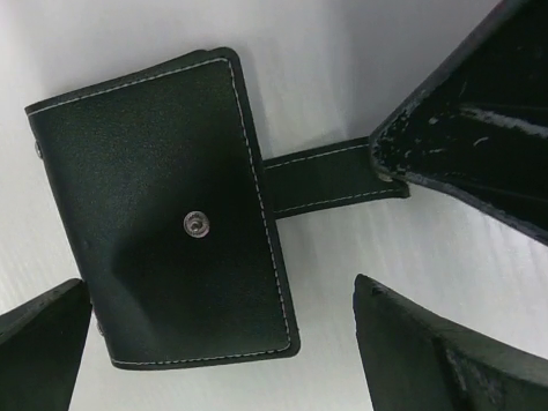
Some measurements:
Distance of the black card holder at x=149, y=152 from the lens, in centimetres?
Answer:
14.8 cm
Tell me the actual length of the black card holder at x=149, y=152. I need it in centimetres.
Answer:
10.4 cm
